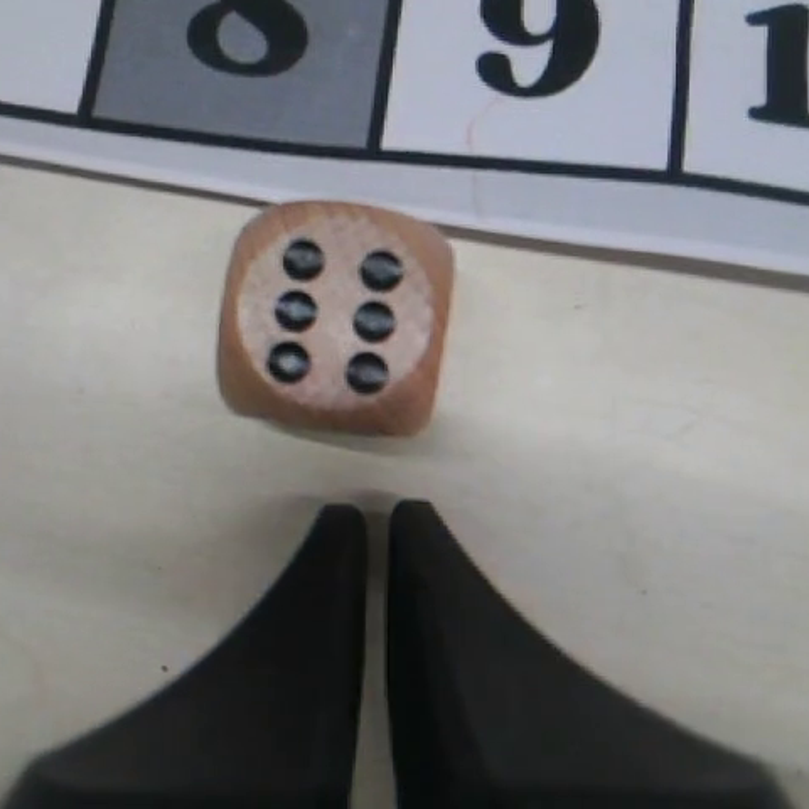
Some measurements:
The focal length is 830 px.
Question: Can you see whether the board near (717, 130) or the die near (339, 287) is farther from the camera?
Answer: The board.

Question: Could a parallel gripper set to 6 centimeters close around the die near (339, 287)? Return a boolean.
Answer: True

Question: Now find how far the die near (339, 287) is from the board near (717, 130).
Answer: 71 millimeters.

